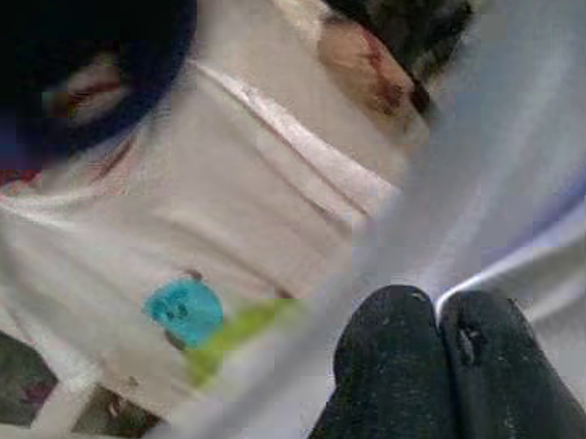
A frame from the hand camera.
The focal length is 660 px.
which nearer pixel column 215, row 142 vs pixel column 456, row 297:
pixel column 456, row 297
measured depth of pixel column 289, row 165 (cm):
65.4
pixel column 365, row 73 depth from viewpoint (cm):
72.1
pixel column 330, row 55 z distance from camera (cm):
72.0
camera-to-pixel column 399, row 81 distance (cm):
72.8
pixel column 293, row 66 camera distance (cm):
72.3
distance between pixel column 215, row 142 and pixel column 399, row 81 (cm):
22.0
